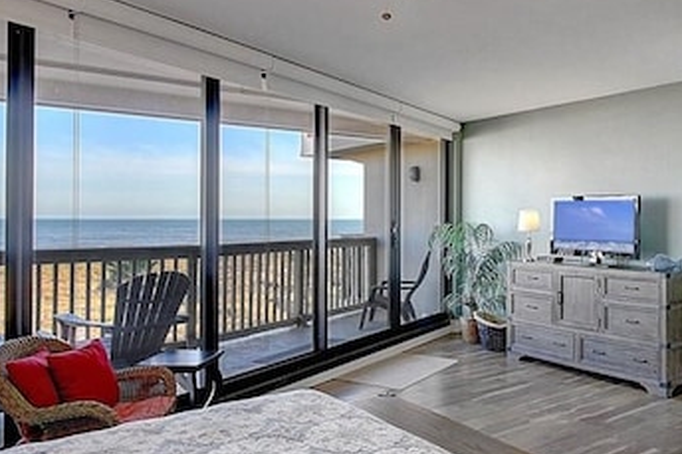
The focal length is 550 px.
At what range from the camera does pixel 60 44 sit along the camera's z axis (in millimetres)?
3032

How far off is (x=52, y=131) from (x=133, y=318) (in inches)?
42.9

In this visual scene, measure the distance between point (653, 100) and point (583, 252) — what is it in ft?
4.84

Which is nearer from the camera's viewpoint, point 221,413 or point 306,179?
point 221,413

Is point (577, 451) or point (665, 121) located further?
point (665, 121)

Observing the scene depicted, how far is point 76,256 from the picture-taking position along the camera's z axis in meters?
3.30

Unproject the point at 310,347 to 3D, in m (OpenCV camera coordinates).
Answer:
(-0.22, 1.00, 4.62)

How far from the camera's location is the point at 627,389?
4.00 m

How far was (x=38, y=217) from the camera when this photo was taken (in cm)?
297

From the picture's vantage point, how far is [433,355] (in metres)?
5.25

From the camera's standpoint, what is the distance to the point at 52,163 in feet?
9.98

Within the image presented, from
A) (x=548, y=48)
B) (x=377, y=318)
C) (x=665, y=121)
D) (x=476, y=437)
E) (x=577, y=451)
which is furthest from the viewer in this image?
(x=377, y=318)

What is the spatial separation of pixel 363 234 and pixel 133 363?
2.72 m

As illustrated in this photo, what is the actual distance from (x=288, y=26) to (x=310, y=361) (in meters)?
2.58

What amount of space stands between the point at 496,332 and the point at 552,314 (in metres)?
0.77

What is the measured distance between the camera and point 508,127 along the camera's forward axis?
5.82 m

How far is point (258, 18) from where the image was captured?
10.6 feet

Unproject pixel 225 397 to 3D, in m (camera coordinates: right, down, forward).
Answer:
(-0.73, 1.12, 3.78)

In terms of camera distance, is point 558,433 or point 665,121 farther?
point 665,121

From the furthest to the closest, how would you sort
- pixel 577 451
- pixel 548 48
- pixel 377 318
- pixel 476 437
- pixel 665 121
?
pixel 377 318
pixel 665 121
pixel 548 48
pixel 577 451
pixel 476 437

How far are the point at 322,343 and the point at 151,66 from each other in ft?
8.16

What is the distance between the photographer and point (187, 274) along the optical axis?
3751 millimetres

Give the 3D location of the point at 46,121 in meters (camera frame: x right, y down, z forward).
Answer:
(-1.46, -0.54, 3.01)
